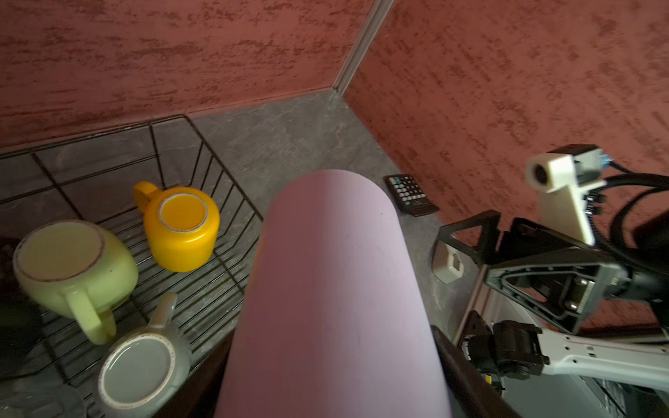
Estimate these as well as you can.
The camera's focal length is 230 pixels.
From this vantage point, how far off is the green mug at pixel (x=72, y=264)?
[A] 213 millimeters
[B] 108 millimeters
[C] 418 millimeters
Answer:
A
Which one's nearer, the surface at (x=293, y=123) or the surface at (x=181, y=337)?
[A] the surface at (x=181, y=337)
[B] the surface at (x=293, y=123)
Answer:
A
What's the straight distance from the green mug at pixel (x=72, y=264) over to the surface at (x=167, y=108)?
[A] 116 millimeters
[B] 366 millimeters
[C] 249 millimeters
[D] 170 millimeters
Answer:
B
